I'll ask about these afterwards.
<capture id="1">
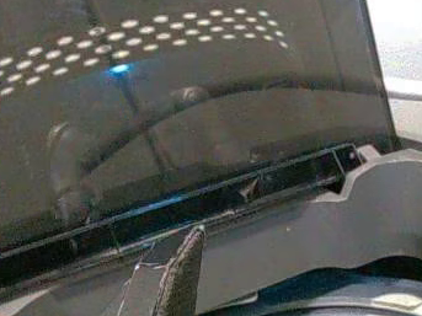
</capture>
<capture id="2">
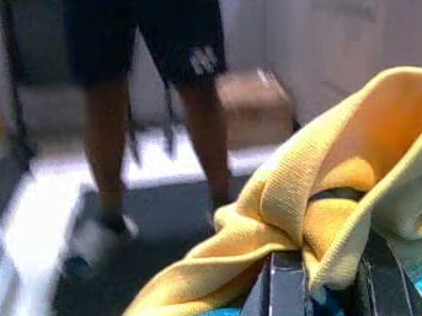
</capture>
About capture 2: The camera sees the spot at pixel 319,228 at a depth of 92 millimetres.
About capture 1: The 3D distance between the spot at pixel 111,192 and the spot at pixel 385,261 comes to 258 millimetres.
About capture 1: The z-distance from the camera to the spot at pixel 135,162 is 443 millimetres.
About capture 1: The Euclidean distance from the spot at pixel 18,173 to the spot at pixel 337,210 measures 271 millimetres.
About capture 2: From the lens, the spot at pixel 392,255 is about 88 millimetres away.
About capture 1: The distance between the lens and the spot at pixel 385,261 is 457 millimetres.
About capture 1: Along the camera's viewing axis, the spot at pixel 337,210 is 441 millimetres out.
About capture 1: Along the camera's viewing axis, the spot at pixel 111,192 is 445 millimetres out.
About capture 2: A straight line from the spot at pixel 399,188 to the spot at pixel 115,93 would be 1163 millimetres long.
